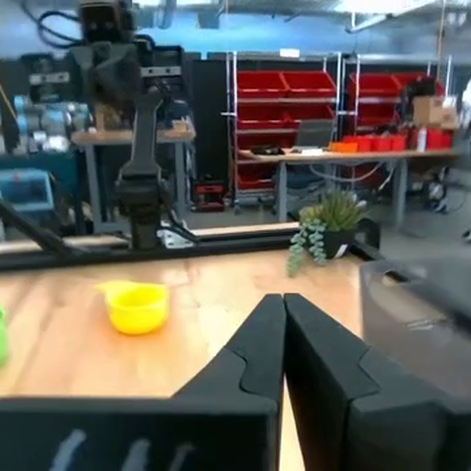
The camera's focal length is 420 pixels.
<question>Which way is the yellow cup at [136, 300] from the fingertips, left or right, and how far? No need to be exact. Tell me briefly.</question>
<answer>Approximately 138 millimetres to the left.</answer>
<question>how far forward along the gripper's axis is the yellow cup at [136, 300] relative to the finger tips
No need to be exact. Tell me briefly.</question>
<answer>Roughly 359 millimetres.</answer>
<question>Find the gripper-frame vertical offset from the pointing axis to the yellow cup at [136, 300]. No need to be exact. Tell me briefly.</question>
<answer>Shift 197 millimetres down.</answer>
